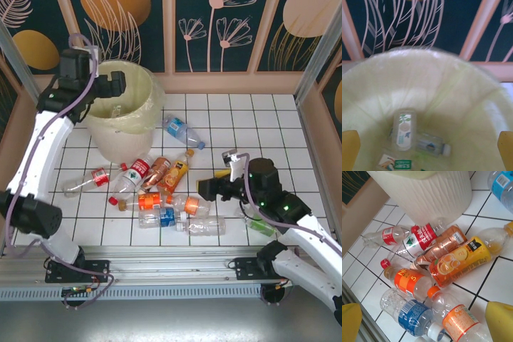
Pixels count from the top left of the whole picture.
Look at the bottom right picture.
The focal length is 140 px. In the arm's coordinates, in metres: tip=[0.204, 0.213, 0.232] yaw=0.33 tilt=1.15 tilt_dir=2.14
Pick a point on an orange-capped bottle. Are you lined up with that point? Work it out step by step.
Orange-capped bottle: at (455, 317)
Spot straight below the gripper: (481, 339)
Error right in the image ≈ -0.025 m
Error up in the image ≈ 0.031 m
Image right, in the arm's axes = (cos(yaw), sin(yaw)) = (cos(0.33), sin(0.33)) = (0.946, 0.324)
Image up, in the arm's axes = (-sin(yaw), cos(yaw)) = (-0.324, 0.946)
Move = error right * image right + error up * image up = -0.025 * (0.946, 0.324) + 0.031 * (-0.324, 0.946) = (-0.034, 0.021) m
Goal = tip + move = (0.204, 0.213) + (-0.034, 0.021) = (0.170, 0.234) m
Length of the move = sqrt((-0.034)^2 + 0.021^2) = 0.040 m
Lined up (within 0.02 m)? 0.040 >= 0.02, so no
